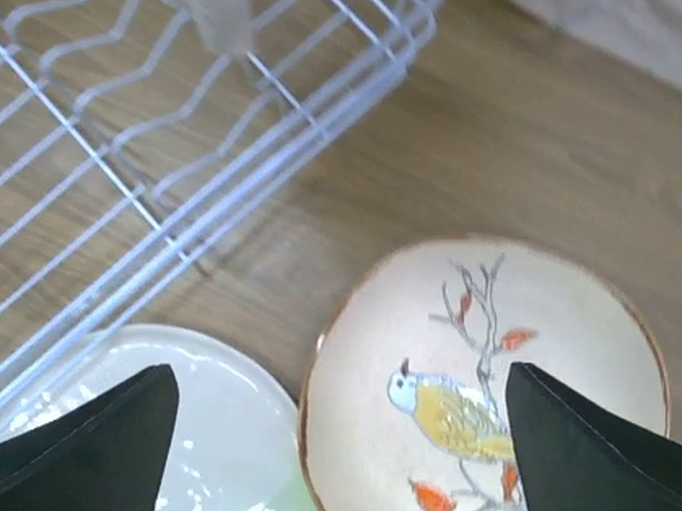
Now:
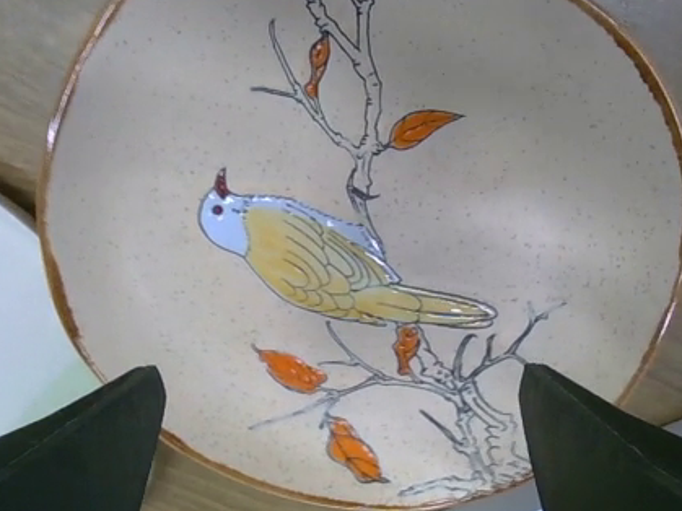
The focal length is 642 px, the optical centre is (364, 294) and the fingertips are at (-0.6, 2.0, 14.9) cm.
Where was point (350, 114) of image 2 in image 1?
[480, 331]
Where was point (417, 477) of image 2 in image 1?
out of view
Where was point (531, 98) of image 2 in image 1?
[573, 326]
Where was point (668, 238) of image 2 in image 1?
[655, 395]
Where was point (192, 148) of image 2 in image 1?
[392, 346]
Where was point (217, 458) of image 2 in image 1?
out of view
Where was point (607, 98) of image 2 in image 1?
[613, 327]
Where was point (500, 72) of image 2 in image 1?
[557, 311]
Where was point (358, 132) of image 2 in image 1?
[484, 341]
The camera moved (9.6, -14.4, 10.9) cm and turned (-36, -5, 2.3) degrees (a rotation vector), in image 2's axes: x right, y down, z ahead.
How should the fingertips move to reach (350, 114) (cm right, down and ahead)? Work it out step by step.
Same point in image 1: (480, 331)
Lens distortion: small
Without the rotation = (480, 331) rotated by (36, 5, -2.3) degrees = (561, -131)
Parallax in y = -131 − 114 = -245 px
Pixels from centre = -131 − 294 = -425 px
Depth = (focal length × move down − pixels from centre × move ahead) ÷ parallax = (642 × (-14.4) − (-425) × 10.9) ÷ (-245) = (-9244.8 − (-4632.5)) ÷ (-245) = -4612.3 ÷ (-245) = 18.8 cm
Right of the camera = (x − centre x) × depth ÷ focal length = (350 − 364) × 18.8 ÷ 642 = -0.4 cm
Down from the camera = (y − centre y) × depth ÷ focal length = (114 − 294) × 18.8 ÷ 642 = -5.3 cm
From the fingertips = (right, down, depth) − fingertips = (-0.4, -5.3, 18.8) − (-0.6, 2.0, 14.9) = (0.2, -7.3, 3.9) cm
Between the fingers? no
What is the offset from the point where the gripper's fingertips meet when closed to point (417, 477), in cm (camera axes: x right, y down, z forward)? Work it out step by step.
Same point in image 1: out of view, so can't triangulate
Estimated depth ≈ 24.2 cm
Right of the camera = (x − centre x) × depth ÷ focal length = (417 − 364) × 24.2 ÷ 642 = 2.0 cm
Down from the camera = (y − centre y) × depth ÷ focal length = (477 − 294) × 24.2 ÷ 642 = 6.9 cm
From the fingertips = (right, down, depth) − fingertips = (2.0, 6.9, 24.2) − (-0.6, 2.0, 14.9) = (2.6, 4.9, 9.3) cm
Between the fingers? no
